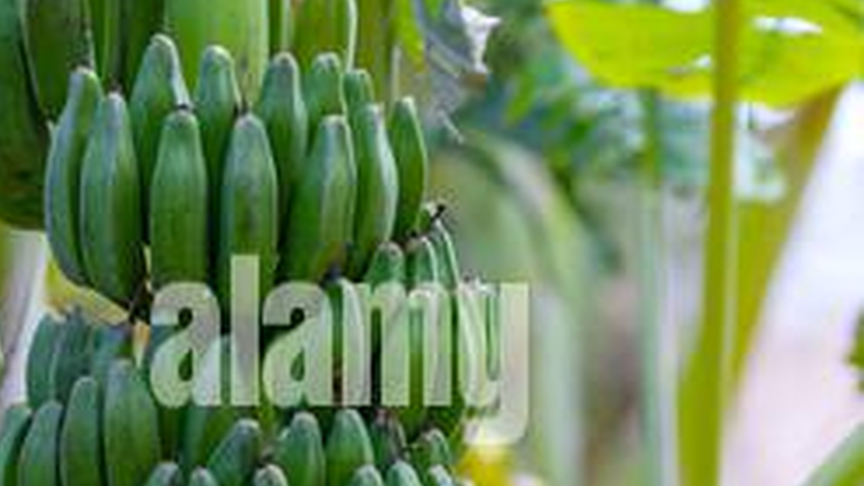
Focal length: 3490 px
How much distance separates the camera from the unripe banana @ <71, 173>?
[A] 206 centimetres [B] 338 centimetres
A
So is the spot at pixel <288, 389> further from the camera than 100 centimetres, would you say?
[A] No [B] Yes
B
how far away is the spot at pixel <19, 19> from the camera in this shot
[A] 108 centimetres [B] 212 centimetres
B
